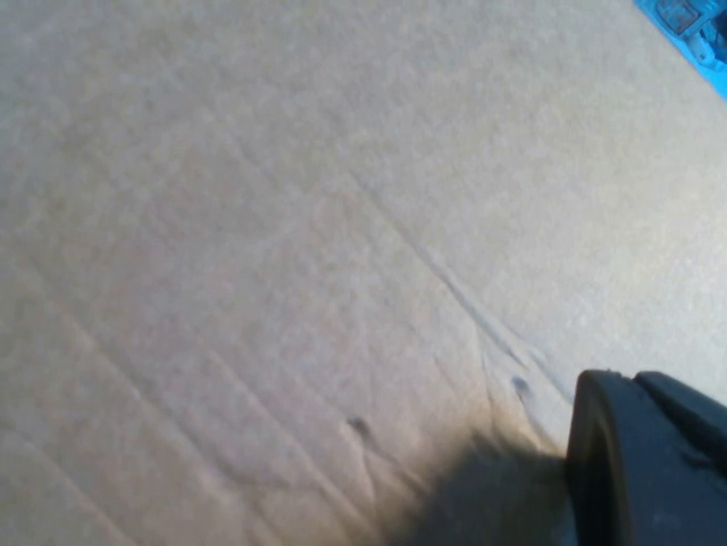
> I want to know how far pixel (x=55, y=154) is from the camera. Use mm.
141 mm
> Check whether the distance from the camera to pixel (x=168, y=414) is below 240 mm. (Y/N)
Y
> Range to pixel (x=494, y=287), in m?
0.176 m
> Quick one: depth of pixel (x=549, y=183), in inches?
8.1 in
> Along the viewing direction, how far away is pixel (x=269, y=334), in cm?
14.7 cm
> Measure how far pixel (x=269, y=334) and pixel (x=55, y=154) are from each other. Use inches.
2.2 in
